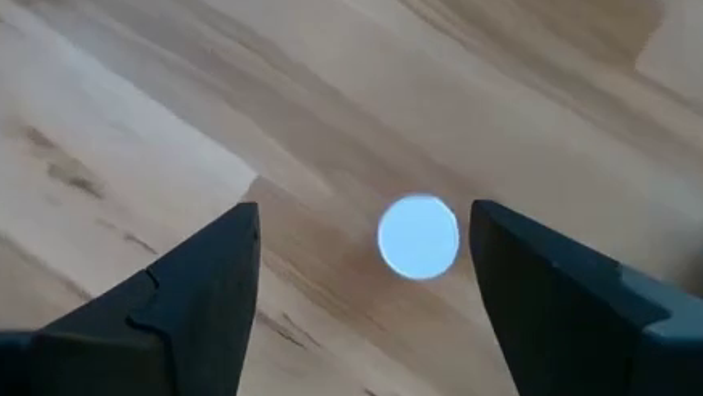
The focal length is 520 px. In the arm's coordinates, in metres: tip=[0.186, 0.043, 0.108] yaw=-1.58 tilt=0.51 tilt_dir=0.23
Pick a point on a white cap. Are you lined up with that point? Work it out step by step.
White cap: at (419, 234)
Where the gripper would land: (385, 214)
Offset right in the picture ≈ 0.012 m
Offset up in the picture ≈ -0.005 m
Picture right, in the arm's axes = (cos(yaw), sin(yaw)) = (cos(-1.58), sin(-1.58)) = (-0.009, -1.000)
Picture up, in the arm's axes = (-sin(yaw), cos(yaw)) = (1.000, -0.009)
Move = offset right × picture right + offset up × picture up = 0.012 × (-0.009, -1.000) + (-0.005) × (1.000, -0.009) = (-0.005, -0.012) m
Goal = tip + move = (0.186, 0.043) + (-0.005, -0.012) = (0.181, 0.031) m
Length of the move = √((-0.005)² + (-0.012)²) = 0.013 m
Lined up (within 0.02 m)? 0.013 < 0.02, so yes
